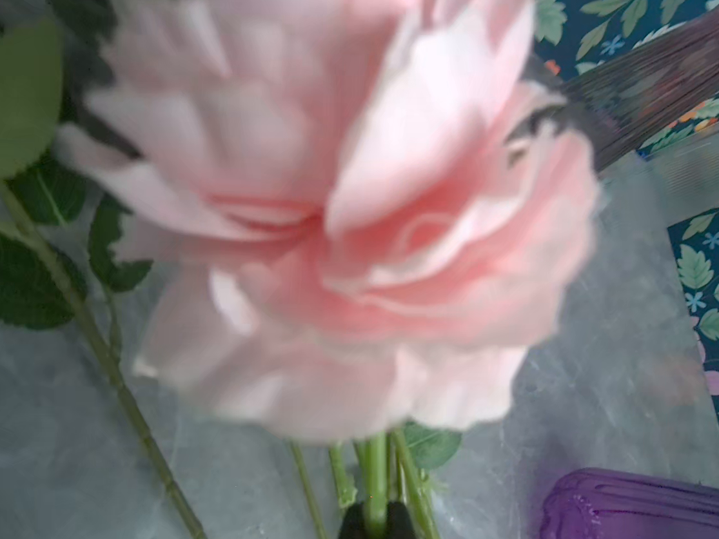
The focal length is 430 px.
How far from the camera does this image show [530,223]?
6.2cm

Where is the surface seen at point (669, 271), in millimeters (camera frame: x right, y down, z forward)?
(497, 3, 664)

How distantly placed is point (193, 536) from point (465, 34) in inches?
7.23

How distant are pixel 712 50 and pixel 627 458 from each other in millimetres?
355

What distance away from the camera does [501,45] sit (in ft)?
0.21

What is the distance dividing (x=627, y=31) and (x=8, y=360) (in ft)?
2.36

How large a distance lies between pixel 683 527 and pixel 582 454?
0.363 feet

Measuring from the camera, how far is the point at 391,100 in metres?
0.06

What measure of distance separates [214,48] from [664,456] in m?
0.58

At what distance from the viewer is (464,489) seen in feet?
0.85

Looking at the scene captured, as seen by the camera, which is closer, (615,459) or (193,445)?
(193,445)

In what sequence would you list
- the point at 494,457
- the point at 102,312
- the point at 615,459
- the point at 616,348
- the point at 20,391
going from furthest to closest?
1. the point at 616,348
2. the point at 615,459
3. the point at 494,457
4. the point at 102,312
5. the point at 20,391

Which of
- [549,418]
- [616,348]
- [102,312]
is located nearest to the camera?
[102,312]

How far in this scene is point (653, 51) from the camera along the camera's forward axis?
0.40 meters

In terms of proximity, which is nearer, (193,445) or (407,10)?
(407,10)

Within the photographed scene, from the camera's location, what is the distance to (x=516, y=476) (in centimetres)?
29.4

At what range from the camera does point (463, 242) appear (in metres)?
0.06

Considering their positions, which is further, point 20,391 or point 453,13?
point 20,391

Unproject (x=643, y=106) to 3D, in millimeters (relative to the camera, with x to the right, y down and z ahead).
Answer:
(277, -148, 410)

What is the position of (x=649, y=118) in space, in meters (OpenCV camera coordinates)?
(0.288, -0.140, 0.417)

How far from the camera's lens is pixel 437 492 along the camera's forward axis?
24.7 centimetres

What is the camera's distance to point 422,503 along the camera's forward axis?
0.686 feet

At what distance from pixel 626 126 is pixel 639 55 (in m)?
0.06
